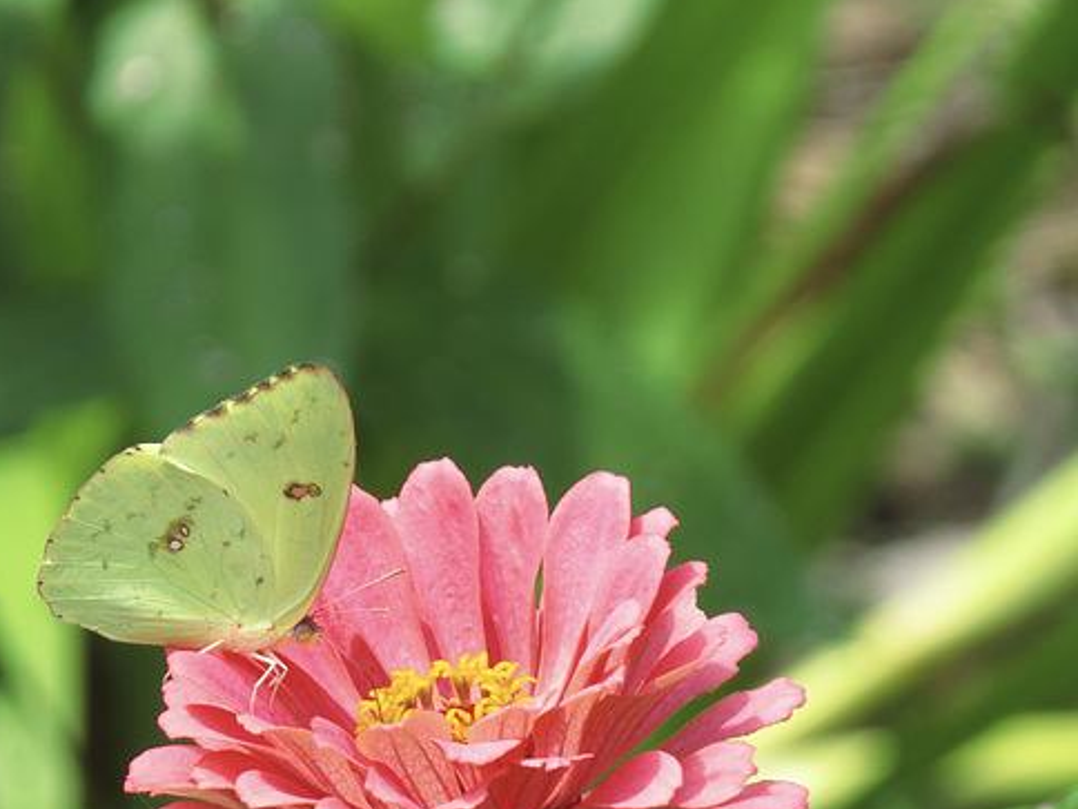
Query: Taking depth into account, what's the distance between the pink petal @ [577, 569] and the butterfly @ [212, 522]? Report lengths in centimeters.
Result: 4.9 cm
Query: How wide does the hand have to open to take the butterfly wing @ [279, 482]? Report lengths in centimeters.
Result: 2.2 cm
Query: Please tell me the depth of the butterfly @ [212, 522] as seen from the camera. Report lengths in centimeters.
Result: 35.0 cm
Query: Measure the pink petal @ [577, 569] for me, longest side. Report lengths in centimeters.
Result: 2.6 cm
Query: How long is the butterfly @ [212, 522] please? Report lengths in centimeters.
Result: 4.2 cm
